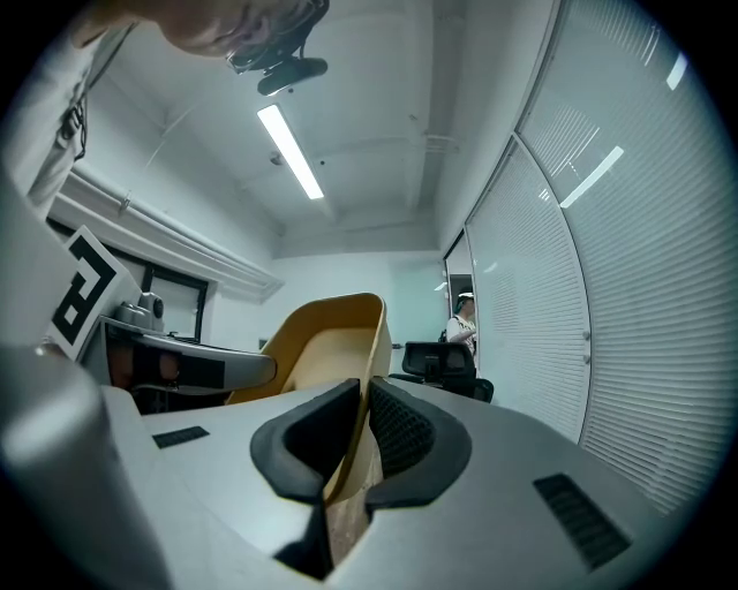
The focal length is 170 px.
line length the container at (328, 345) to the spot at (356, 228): 3.077 m
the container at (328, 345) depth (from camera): 0.164 m
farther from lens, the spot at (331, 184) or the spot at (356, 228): the spot at (356, 228)
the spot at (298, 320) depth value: 0.168 m
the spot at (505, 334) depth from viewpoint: 1.012 m
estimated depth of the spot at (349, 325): 0.171 m
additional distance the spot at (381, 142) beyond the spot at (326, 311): 1.599 m
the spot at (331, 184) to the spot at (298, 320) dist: 2.906 m
